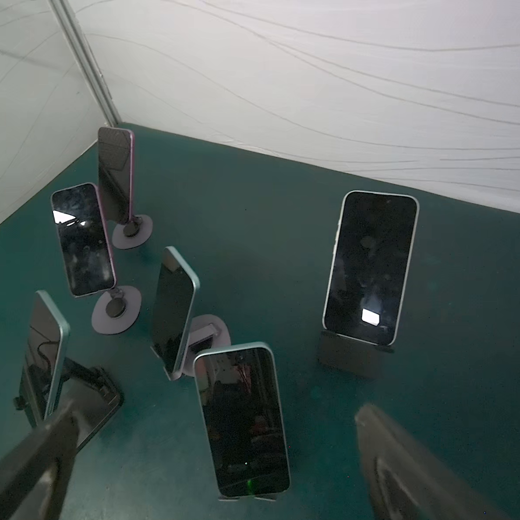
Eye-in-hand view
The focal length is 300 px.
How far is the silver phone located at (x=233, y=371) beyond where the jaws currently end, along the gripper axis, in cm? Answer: 12.5
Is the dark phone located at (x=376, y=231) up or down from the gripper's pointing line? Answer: down
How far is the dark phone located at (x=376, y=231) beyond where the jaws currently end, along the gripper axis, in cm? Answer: 22.3
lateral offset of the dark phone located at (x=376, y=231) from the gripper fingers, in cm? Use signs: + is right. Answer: 16.8
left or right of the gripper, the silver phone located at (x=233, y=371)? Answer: right
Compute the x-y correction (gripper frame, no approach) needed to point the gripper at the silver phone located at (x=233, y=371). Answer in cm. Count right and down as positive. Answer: [1.6, 11.5]
